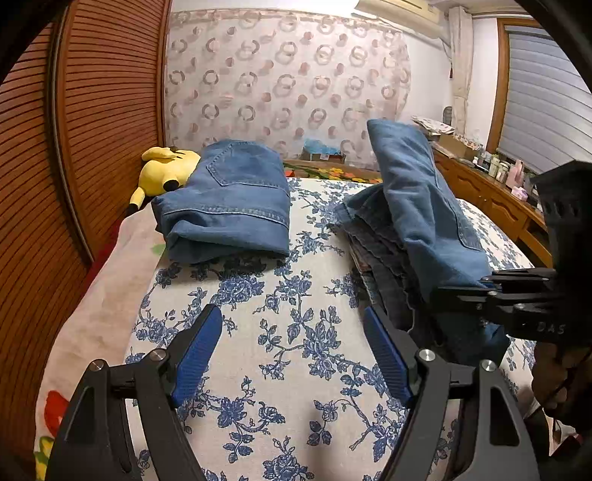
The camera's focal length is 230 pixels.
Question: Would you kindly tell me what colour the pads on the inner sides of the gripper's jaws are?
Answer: The pads are blue.

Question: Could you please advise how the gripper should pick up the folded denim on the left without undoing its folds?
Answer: Pinch all the layers together and lift slowly.

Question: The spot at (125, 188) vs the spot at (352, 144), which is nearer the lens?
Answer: spot at (125, 188)

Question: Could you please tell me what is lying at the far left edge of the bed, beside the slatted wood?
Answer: It is a yellow plush toy with black-tipped ears.

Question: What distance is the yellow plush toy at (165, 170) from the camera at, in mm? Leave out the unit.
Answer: 751

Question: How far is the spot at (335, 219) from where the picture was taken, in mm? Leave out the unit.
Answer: 316

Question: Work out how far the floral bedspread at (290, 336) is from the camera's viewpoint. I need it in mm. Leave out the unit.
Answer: 169

